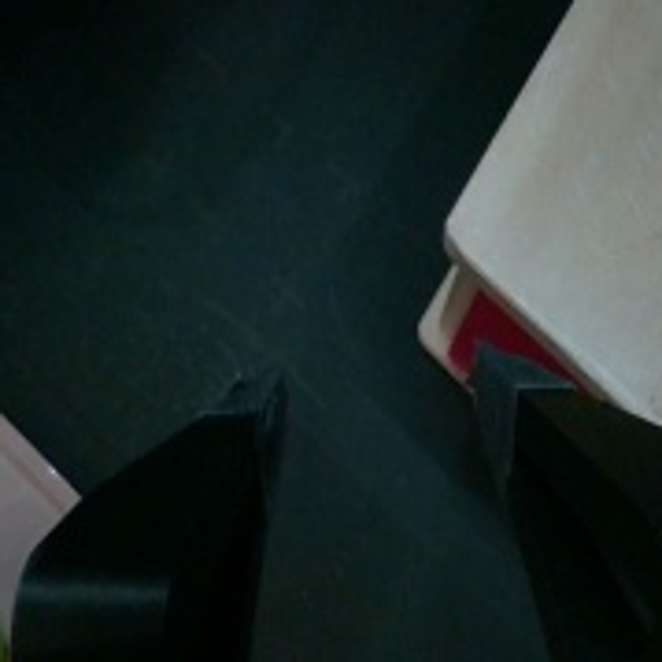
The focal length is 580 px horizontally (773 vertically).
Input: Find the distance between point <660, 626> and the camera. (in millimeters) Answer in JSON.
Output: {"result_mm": 72}
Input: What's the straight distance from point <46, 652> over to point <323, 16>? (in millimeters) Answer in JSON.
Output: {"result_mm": 282}
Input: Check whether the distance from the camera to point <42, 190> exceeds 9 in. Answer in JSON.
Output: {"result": true}
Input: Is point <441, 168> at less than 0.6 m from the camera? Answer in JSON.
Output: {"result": true}
